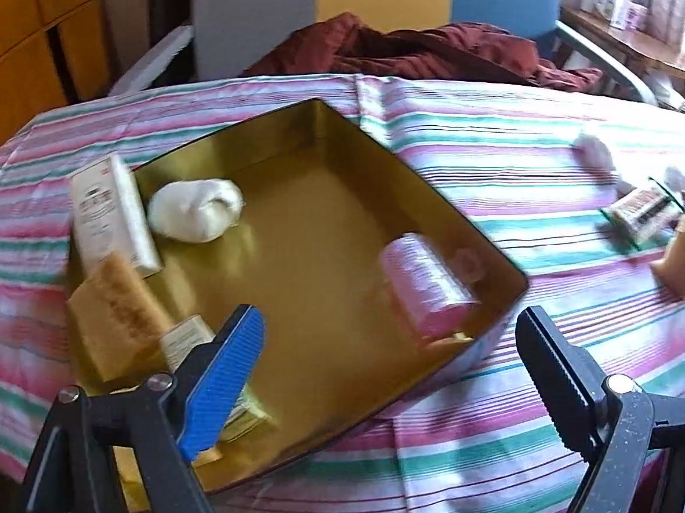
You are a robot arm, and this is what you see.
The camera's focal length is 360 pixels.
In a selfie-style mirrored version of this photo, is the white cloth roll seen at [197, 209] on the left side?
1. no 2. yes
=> 1.
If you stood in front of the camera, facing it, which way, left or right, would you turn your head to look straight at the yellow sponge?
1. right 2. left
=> 1.
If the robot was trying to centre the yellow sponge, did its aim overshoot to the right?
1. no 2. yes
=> 2.
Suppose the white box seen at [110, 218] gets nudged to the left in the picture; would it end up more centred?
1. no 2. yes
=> 1.
